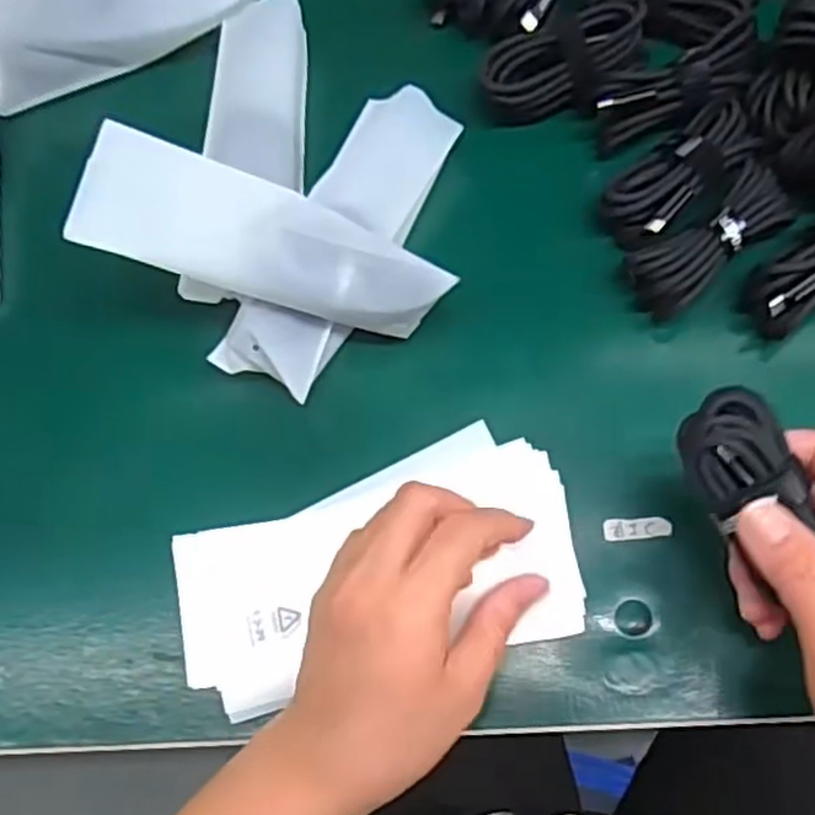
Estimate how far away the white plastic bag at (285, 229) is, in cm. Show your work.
Edges: (83, 169), (440, 299)
Physical size ≈ 16.3 cm
Size in pixels = √((440 - 83)² + (299 - 169)²) = 380 px
Focal length ≈ 820 px
Distance = focal length × physical size / size in pixels = 820 × 16.3 / 380 = 35.2 cm
